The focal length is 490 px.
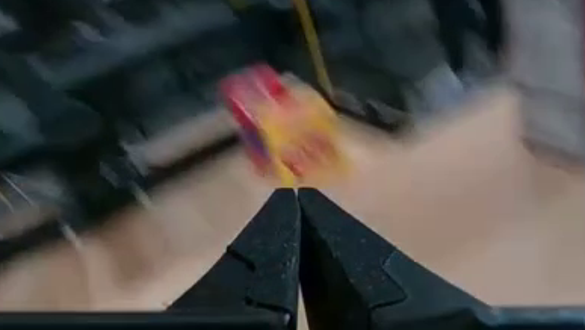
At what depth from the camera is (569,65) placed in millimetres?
225

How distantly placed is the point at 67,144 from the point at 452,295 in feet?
2.039

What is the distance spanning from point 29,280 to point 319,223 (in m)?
0.632

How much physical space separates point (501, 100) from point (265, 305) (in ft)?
1.035

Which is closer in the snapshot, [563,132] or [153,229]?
[563,132]

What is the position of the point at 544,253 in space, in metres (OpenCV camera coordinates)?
(0.104, 0.036, 0.214)

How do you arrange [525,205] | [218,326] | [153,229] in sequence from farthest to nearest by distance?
[153,229] → [525,205] → [218,326]

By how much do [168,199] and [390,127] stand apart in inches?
12.56

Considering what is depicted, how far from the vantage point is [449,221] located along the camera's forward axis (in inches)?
9.76

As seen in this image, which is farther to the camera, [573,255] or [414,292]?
[573,255]

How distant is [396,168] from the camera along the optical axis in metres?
0.304

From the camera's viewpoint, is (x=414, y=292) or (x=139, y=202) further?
(x=139, y=202)

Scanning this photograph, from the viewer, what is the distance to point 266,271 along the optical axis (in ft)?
0.225

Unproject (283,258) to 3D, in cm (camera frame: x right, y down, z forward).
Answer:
(-0.1, 1.3, 7.3)

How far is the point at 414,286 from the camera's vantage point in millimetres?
66

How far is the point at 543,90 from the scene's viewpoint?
244mm

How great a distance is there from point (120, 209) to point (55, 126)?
15.3 centimetres

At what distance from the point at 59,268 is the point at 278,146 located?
33.7 cm

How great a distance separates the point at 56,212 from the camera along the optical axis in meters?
0.704

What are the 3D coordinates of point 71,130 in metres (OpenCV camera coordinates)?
(-0.286, -0.044, 0.614)

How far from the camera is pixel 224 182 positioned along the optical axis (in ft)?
2.223

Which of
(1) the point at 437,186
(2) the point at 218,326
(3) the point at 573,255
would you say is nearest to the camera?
(2) the point at 218,326

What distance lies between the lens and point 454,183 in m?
0.273
